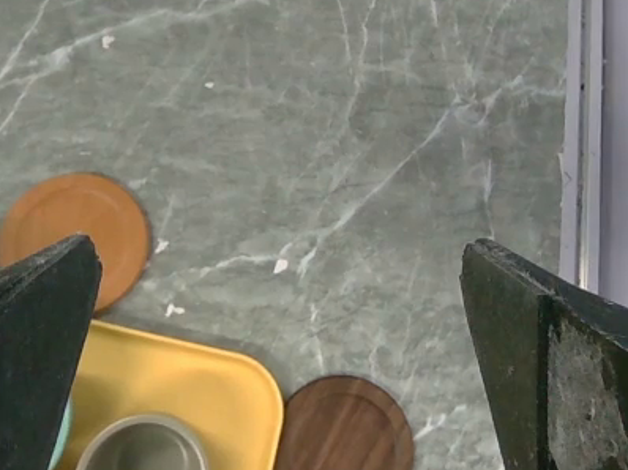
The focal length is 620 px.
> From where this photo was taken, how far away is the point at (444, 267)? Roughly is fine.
43 cm
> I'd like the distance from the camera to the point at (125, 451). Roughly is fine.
36 cm
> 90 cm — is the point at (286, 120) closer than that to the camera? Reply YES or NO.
YES
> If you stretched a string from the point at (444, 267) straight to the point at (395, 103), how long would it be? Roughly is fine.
12 cm
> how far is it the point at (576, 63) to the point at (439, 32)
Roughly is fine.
12 cm
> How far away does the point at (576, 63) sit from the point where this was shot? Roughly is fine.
49 cm
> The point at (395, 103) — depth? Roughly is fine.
44 cm
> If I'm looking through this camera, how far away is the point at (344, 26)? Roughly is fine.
45 cm
